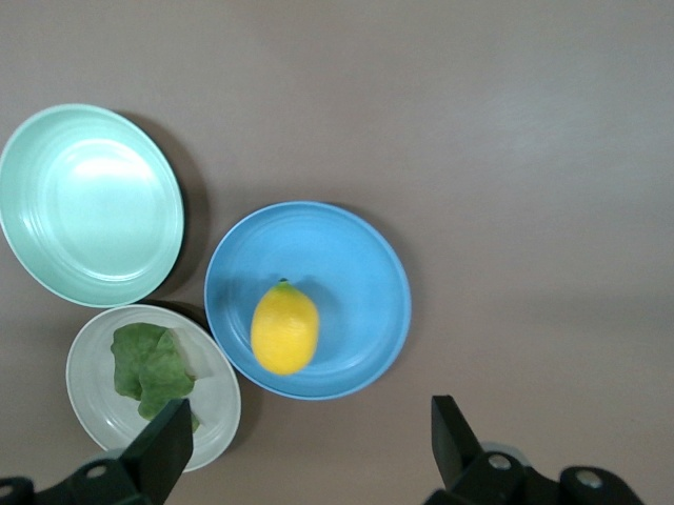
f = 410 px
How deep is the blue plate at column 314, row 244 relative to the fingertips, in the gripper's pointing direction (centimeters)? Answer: 23.6
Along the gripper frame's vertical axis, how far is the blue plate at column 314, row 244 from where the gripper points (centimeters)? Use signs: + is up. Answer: 4.2
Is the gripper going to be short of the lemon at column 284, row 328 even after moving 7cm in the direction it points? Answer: Yep
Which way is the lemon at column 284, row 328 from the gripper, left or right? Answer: left
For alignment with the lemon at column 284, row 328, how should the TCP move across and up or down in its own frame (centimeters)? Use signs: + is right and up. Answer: [-3.5, -2.6]
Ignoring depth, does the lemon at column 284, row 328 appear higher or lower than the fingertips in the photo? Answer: Higher
